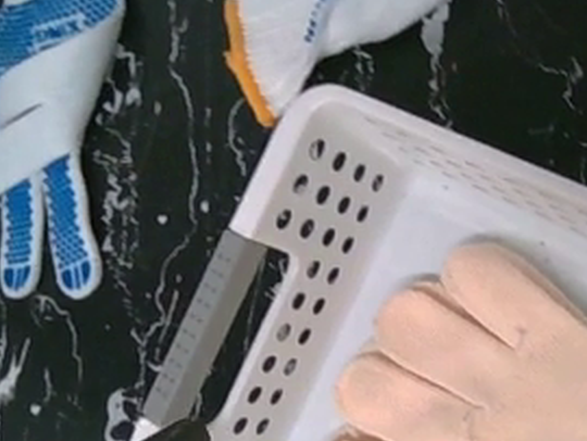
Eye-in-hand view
[request] How far off is the spot at (x=3, y=266) from whoever took this picture in m? Answer in a sentence.
[reply] In camera coordinates, the spot at (x=3, y=266) has a depth of 0.505 m.
[request] ok so the spot at (x=53, y=320) and the spot at (x=448, y=70), which one is further away from the camera in this shot
Answer in a sentence.
[reply] Looking at the spot at (x=53, y=320) and the spot at (x=448, y=70), the one further back is the spot at (x=53, y=320).
[request] Estimate depth: the spot at (x=394, y=216). Report lengths in m. Answer in a sentence.
[reply] The camera depth at the spot at (x=394, y=216) is 0.382 m.
[request] Depth of the spot at (x=55, y=74) from the viewer in m? Answer in a sentence.
[reply] The picture puts the spot at (x=55, y=74) at a depth of 0.483 m.
